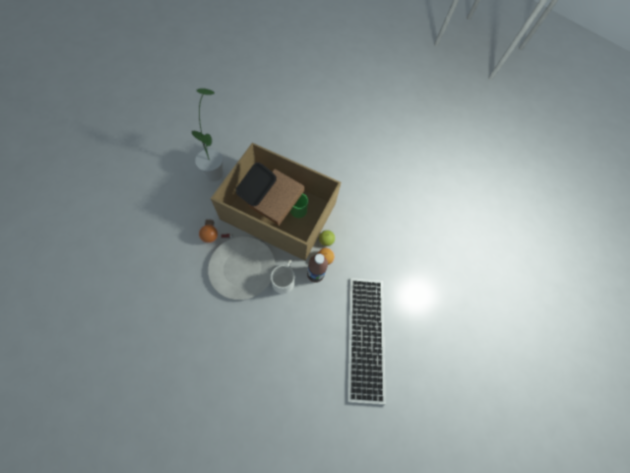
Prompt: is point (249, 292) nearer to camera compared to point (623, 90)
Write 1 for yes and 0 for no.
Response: 1

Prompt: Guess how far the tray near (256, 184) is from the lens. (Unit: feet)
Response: Approximately 3.9 ft

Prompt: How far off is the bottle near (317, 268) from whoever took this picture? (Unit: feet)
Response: Approximately 3.6 ft

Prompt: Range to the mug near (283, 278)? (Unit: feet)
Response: Approximately 4.0 ft

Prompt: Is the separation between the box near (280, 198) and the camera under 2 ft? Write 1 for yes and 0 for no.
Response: 0

